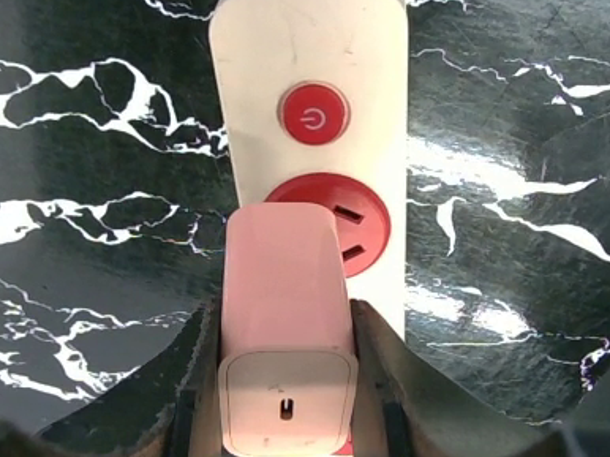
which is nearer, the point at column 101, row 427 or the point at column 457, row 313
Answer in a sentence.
Of the point at column 101, row 427 and the point at column 457, row 313, the lower depth value goes to the point at column 101, row 427.
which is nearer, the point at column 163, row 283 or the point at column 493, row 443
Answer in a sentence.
Of the point at column 163, row 283 and the point at column 493, row 443, the lower depth value goes to the point at column 493, row 443.
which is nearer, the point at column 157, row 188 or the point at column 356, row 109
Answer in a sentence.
Of the point at column 157, row 188 and the point at column 356, row 109, the lower depth value goes to the point at column 356, row 109.
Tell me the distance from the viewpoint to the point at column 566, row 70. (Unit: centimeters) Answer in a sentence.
The camera sees the point at column 566, row 70 at a depth of 17cm.
